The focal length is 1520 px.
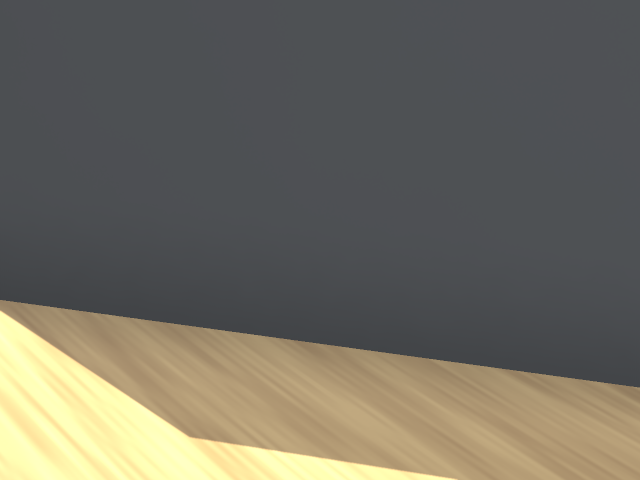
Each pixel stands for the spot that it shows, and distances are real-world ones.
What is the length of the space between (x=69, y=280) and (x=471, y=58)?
151mm

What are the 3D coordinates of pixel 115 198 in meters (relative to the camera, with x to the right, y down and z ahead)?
(-0.064, -0.013, 0.475)

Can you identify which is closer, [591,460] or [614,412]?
[591,460]

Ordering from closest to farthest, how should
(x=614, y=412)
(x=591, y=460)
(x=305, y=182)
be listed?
(x=591, y=460) < (x=614, y=412) < (x=305, y=182)

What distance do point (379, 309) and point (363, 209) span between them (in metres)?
0.031

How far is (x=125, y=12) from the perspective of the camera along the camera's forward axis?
17.97 inches

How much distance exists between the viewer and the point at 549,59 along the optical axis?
423 mm

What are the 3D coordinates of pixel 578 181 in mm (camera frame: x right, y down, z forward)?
(73, -17, 431)

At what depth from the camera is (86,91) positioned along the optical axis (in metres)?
0.468

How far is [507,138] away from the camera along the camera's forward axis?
433 mm

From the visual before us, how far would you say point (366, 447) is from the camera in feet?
1.312

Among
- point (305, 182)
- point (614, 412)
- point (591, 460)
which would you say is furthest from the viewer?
point (305, 182)

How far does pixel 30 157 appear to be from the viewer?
0.480 metres

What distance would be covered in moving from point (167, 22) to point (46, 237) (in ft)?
0.274

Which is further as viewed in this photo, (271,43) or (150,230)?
(150,230)

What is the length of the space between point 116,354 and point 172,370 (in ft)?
0.069

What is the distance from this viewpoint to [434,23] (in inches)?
16.92

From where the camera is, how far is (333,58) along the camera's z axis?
0.442m

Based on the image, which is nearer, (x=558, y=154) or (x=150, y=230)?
(x=558, y=154)

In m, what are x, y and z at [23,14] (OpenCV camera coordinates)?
(-0.091, -0.069, 0.466)

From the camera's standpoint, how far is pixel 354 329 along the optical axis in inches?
18.28

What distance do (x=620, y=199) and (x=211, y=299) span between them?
0.131m

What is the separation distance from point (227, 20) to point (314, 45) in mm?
27
